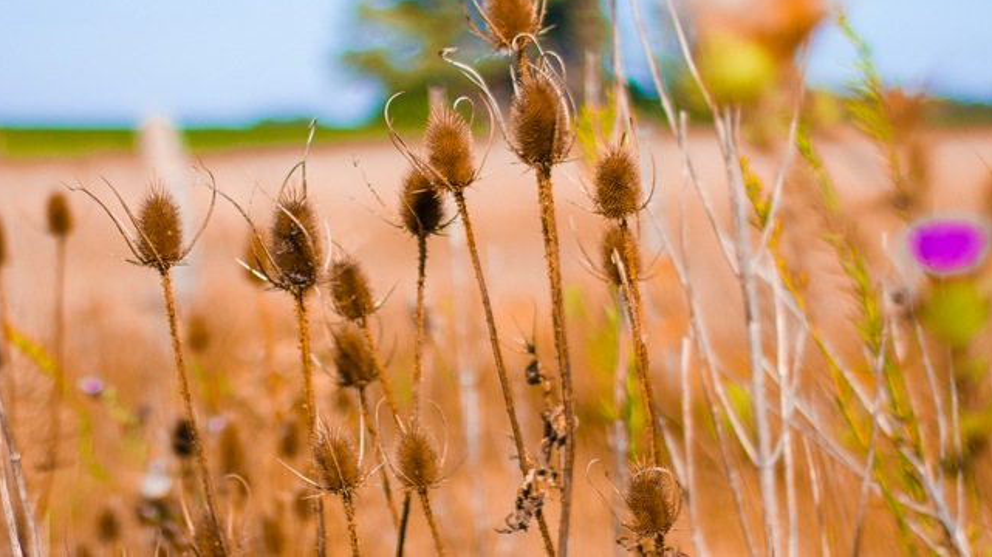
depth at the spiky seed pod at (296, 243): 29.4 in
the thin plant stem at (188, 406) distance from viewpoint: 27.9 in
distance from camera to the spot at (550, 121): 27.3 in
